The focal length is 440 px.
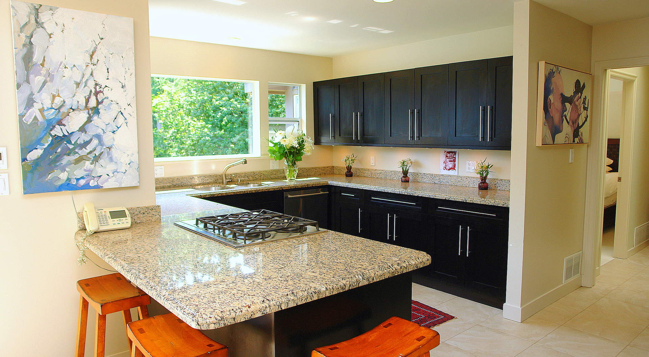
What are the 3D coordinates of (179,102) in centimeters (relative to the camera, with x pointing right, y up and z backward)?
(-149, 77, -449)

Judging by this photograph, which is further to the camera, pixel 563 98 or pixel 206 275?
pixel 563 98

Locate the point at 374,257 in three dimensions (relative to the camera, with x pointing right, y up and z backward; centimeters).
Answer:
(20, -33, -181)

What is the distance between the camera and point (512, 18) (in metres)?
3.63

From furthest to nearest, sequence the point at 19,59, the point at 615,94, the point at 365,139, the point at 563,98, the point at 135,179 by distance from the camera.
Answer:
the point at 615,94 → the point at 365,139 → the point at 563,98 → the point at 135,179 → the point at 19,59

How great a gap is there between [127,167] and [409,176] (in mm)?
3103

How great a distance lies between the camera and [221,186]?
441 cm

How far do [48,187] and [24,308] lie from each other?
0.63 meters

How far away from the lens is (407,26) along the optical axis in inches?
153

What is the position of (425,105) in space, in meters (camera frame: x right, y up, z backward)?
(0.96, 0.69, -4.16)

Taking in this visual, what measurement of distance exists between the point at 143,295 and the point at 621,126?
5.29 meters

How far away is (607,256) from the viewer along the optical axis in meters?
5.12

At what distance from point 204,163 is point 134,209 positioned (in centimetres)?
206

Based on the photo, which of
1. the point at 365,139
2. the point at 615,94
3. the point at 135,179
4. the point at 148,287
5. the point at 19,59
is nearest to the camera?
the point at 148,287

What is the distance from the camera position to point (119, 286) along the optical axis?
2.11 m

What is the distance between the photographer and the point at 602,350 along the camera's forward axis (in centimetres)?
288

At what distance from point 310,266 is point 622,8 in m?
3.19

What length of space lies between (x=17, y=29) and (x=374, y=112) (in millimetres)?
3258

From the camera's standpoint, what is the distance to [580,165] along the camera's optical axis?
12.7 feet

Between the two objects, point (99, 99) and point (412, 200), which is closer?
point (99, 99)

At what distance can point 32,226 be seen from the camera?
7.31ft

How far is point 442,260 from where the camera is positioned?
3.87 m

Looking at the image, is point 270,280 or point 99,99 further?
point 99,99
